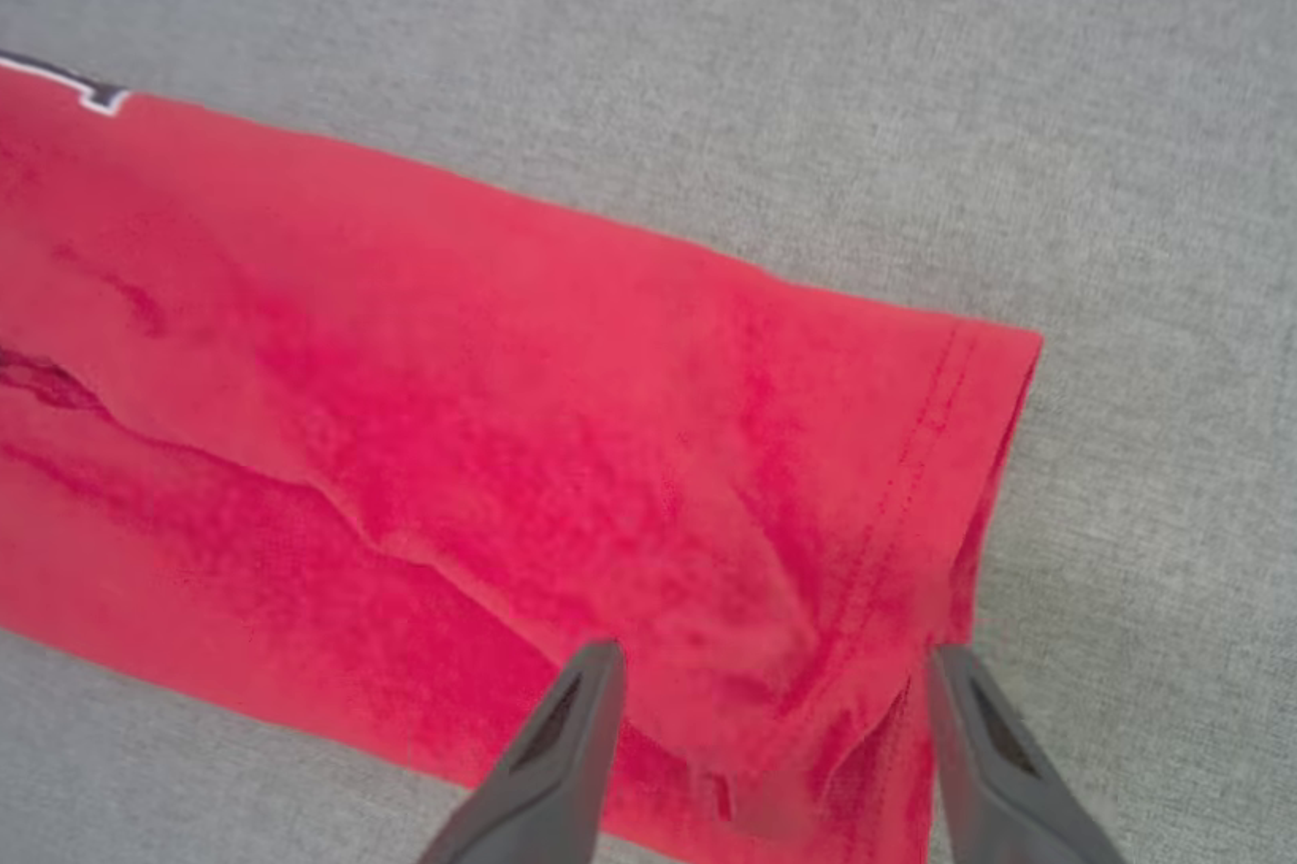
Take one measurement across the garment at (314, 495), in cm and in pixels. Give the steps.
True size ≈ 13.5 cm
Edges: (250, 714), (413, 164)
Size in the image = √((413 - 250)² + (714 - 164)²) = 574 px
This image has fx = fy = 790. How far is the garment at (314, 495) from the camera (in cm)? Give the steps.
Distance from the camera = focal length × true size / size in the image = 790 × 13.5 / 574 = 18.6 cm
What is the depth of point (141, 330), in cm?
18.4
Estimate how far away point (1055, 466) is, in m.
0.181
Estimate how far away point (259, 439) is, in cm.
18.1
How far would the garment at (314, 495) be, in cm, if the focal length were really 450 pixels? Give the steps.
Distance from the camera = focal length × true size / size in the image = 450 × 13.5 / 574 = 10.6 cm
